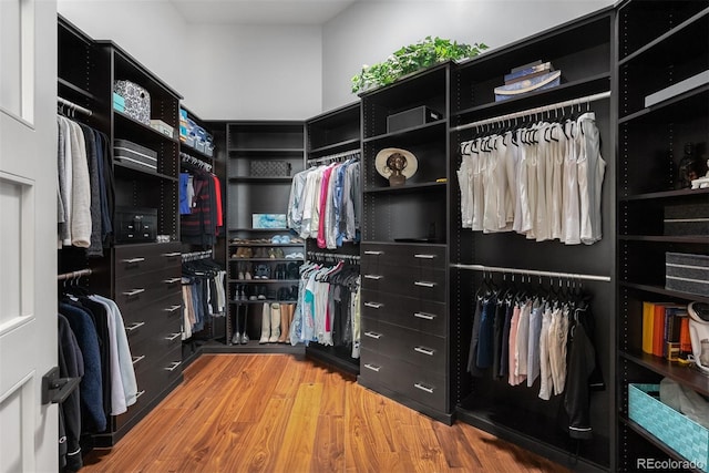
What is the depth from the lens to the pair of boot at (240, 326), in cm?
396.1
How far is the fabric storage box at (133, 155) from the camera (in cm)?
244.5
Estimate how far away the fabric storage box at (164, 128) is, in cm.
283.7
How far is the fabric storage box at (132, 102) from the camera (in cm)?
253.1
